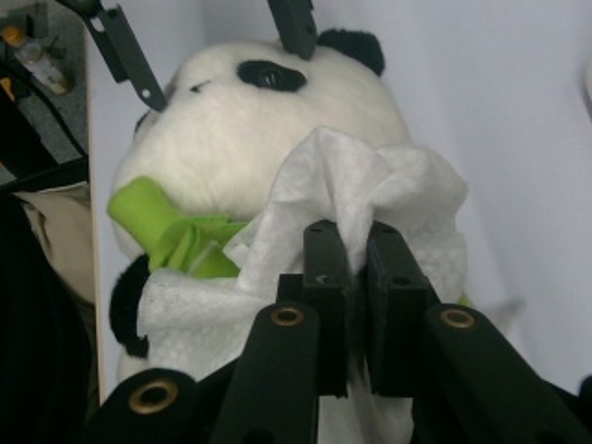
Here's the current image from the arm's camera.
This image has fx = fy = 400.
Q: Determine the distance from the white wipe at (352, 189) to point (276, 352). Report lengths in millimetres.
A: 46 mm
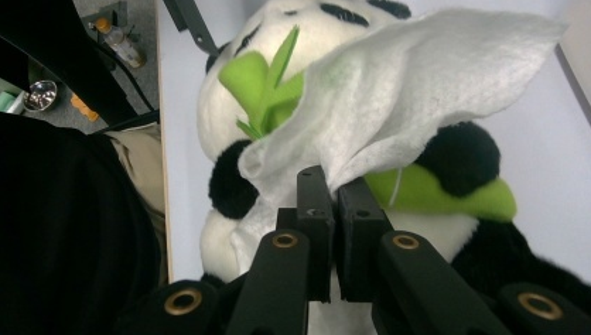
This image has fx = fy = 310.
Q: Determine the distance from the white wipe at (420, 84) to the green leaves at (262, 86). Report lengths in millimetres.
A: 52 mm
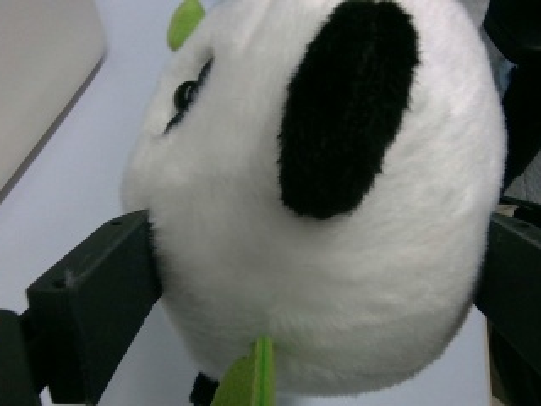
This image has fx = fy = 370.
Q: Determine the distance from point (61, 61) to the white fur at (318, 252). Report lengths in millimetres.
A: 259 mm
